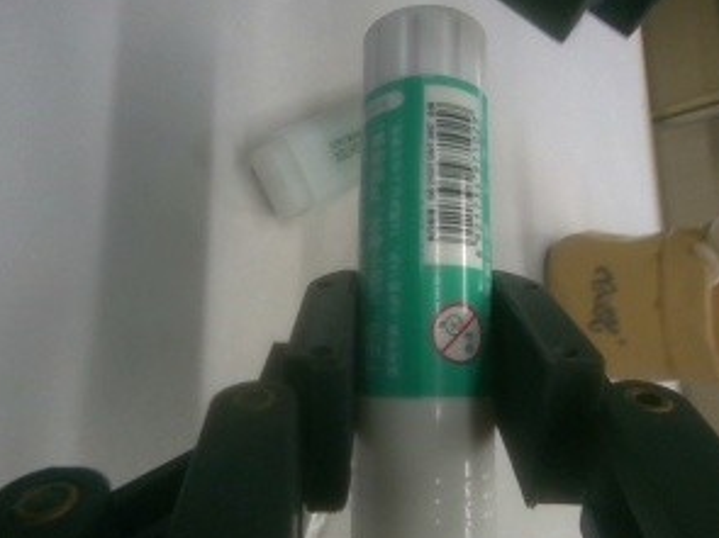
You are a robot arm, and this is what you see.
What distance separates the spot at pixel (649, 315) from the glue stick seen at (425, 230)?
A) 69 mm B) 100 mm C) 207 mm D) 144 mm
C

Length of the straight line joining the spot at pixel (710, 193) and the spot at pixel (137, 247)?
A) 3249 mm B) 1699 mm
B

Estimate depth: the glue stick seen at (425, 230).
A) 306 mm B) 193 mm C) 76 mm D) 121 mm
C

